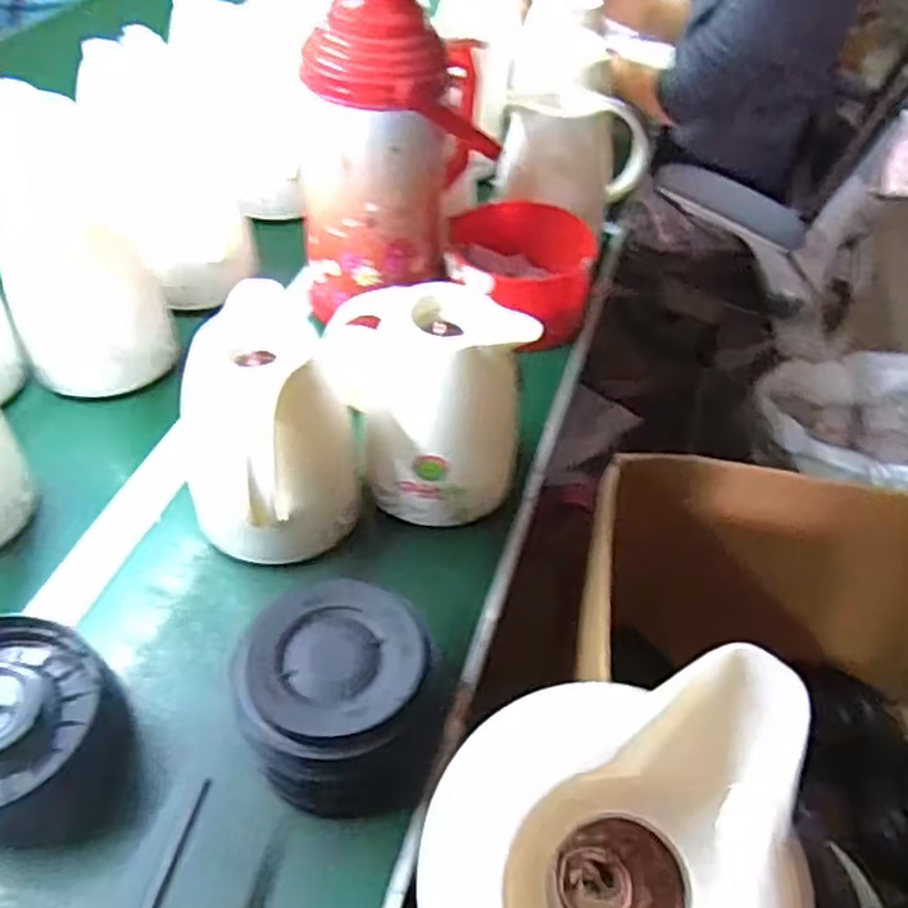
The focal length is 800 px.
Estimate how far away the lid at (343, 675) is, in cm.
56.1
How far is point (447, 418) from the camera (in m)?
0.643
